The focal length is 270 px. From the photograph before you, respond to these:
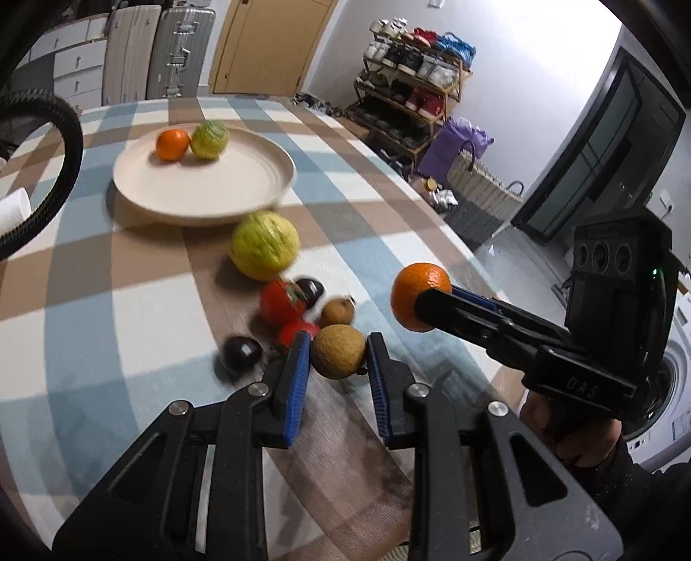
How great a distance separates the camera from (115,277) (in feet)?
0.526

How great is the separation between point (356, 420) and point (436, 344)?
118 mm

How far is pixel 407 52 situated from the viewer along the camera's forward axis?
1.270 meters

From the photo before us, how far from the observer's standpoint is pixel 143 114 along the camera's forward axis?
1.105 feet

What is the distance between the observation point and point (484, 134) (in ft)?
4.140

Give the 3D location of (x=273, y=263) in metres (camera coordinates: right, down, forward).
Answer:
(-0.047, -0.007, 0.190)

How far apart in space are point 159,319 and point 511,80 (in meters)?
2.096

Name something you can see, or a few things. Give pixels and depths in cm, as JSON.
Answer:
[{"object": "brown fruit", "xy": [337, 352], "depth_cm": 11.2}]

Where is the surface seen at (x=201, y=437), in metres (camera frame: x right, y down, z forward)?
(-0.040, 0.049, 0.060)

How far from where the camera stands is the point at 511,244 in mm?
2001

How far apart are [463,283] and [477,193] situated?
0.953 meters

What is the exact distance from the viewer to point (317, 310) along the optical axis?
0.721 ft

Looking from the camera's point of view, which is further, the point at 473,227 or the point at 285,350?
the point at 473,227

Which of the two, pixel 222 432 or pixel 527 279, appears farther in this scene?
pixel 527 279

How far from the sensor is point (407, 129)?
1.646 metres

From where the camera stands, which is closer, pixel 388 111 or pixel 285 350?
pixel 285 350

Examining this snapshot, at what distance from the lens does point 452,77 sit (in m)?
1.214

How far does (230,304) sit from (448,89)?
69.23 inches
